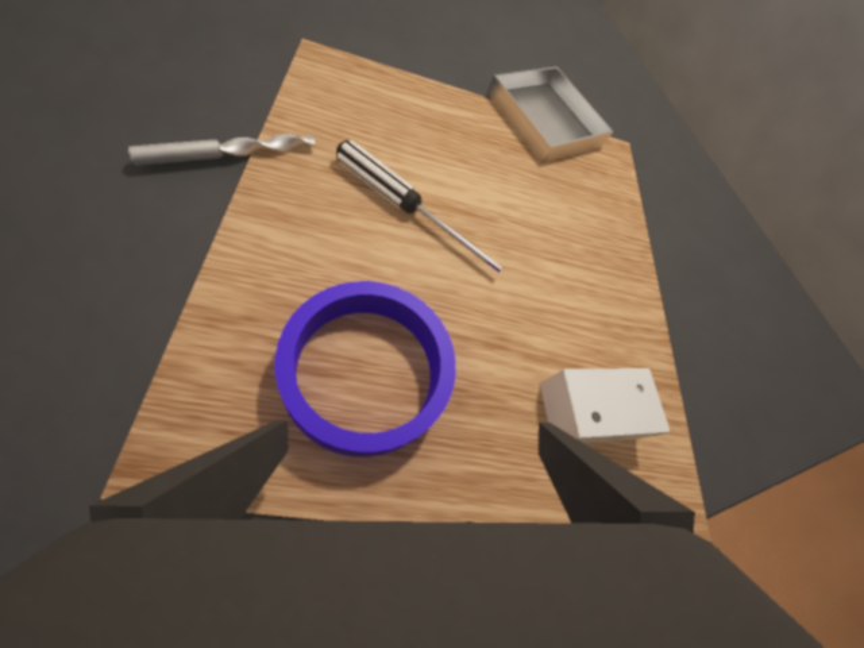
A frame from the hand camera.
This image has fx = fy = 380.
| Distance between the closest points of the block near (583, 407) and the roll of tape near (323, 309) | 0.06 metres |
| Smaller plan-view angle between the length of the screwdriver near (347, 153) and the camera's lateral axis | 36° |
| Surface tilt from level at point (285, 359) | 0° |
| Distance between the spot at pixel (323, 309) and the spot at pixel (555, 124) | 0.30 metres |
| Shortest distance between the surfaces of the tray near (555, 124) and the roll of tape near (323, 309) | 0.20 metres |
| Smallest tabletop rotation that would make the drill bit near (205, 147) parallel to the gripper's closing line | 25° |
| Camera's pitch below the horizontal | 61° |
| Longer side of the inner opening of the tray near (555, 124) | 0.09 metres |
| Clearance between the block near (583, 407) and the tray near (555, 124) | 0.20 metres |
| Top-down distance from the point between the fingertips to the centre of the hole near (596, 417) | 0.11 metres |
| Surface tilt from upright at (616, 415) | 90° |
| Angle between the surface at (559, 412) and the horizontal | 90° |
